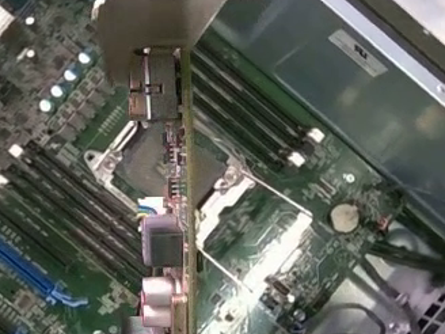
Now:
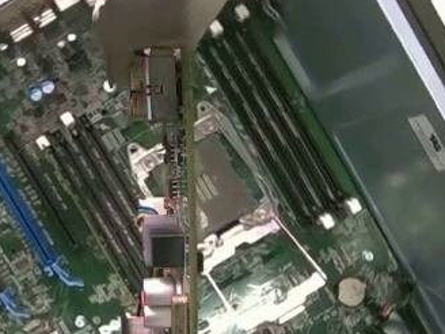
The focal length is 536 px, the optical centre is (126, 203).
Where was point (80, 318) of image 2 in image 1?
[97, 333]
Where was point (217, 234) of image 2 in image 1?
[198, 208]
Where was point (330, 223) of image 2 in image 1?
[300, 160]
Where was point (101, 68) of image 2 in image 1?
[32, 91]
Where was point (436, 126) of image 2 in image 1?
[354, 36]
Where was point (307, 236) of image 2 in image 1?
[284, 180]
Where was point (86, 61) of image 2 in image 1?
[15, 90]
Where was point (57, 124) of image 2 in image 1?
[9, 158]
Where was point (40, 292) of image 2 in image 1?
[51, 322]
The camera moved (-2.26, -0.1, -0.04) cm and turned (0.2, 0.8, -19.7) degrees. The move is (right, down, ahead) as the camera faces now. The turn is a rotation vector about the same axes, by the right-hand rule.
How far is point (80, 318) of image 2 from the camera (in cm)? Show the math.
Match in image 1: (97, 333)
Lens distortion: small
With the camera's turn undone = (97, 333) rotated by (-0.2, -0.8, 19.7) degrees = (47, 316)
Disparity in x = 47 − 80 = -33 px
Pixels from centre = 47 − 126 = -79 px
Depth = (focal length × move right − pixels from centre × move ahead) / disparity = (536 × (-2.26) − (-79) × (-0.04)) / (-33) = (-1211.36 − 3.16) / (-33) = -1214.52 / (-33) = 36.8 cm
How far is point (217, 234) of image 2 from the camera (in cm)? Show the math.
Match in image 1: (198, 208)
Lens distortion: small
With the camera's turn undone = (198, 208) rotated by (-0.2, -0.8, 19.7) degrees = (184, 232)
Disparity in x = 184 − 217 = -33 px
Pixels from centre = 184 − 126 = 58 px
Depth = (focal length × move right − pixels from centre × move ahead) / disparity = (536 × (-2.26) − 58 × (-0.04)) / (-33) = (-1211.36 − (-2.32)) / (-33) = -1209.04 / (-33) = 36.6 cm
